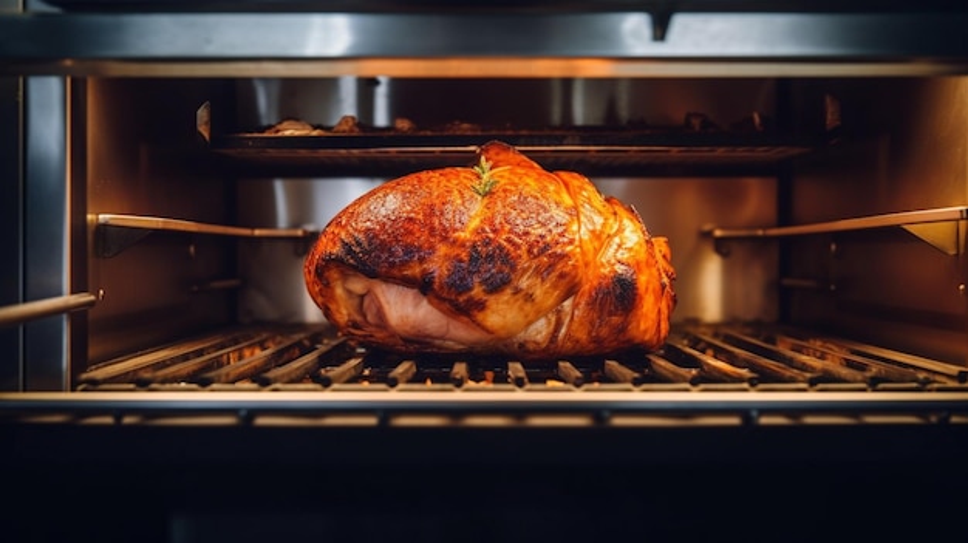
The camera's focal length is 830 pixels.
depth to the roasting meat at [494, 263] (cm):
46.7
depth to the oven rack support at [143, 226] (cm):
49.0
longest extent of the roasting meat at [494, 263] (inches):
8.5
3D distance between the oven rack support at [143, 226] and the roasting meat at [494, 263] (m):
0.210
